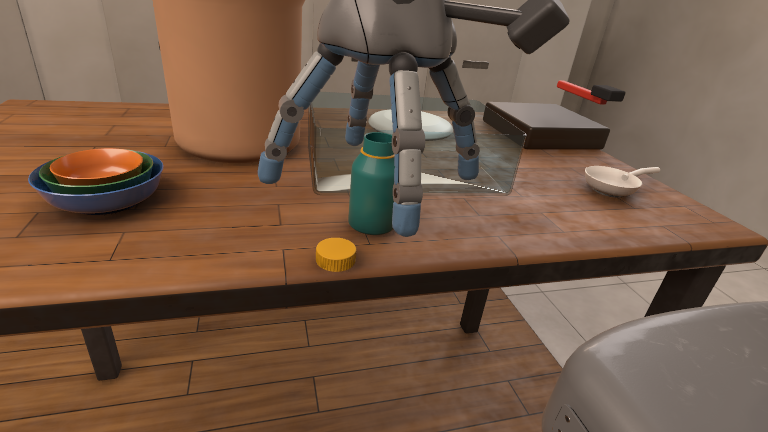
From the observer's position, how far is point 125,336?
1.43m

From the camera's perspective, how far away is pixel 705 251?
65.7cm

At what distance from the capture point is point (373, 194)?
547 millimetres

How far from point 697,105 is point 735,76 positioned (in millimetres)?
268

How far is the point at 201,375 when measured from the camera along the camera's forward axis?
1.33 meters

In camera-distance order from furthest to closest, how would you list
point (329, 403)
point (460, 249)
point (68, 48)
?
point (68, 48) > point (329, 403) > point (460, 249)

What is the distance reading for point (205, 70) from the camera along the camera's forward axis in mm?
655

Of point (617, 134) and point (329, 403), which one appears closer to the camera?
point (329, 403)

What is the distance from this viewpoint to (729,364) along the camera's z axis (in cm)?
25.1

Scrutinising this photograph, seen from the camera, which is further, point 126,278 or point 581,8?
point 581,8

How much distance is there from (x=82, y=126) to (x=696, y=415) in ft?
3.28

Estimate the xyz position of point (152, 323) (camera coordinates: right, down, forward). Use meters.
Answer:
(-0.808, 0.375, 1.493)

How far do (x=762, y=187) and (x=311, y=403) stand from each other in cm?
281.4

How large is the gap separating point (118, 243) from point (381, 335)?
1.16m

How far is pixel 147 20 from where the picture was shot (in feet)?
6.25

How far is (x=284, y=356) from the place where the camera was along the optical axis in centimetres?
142.3

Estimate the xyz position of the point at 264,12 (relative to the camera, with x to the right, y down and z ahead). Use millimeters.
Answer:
(-179, -305, 641)

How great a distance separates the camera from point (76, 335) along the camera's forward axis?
141.4 cm

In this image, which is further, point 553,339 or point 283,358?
point 553,339

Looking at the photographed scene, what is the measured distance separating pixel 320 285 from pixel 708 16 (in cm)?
341.3

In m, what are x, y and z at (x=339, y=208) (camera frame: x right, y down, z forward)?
(-0.066, -0.011, 0.639)

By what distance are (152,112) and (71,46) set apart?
1.39m

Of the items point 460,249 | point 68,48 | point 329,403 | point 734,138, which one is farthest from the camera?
point 734,138
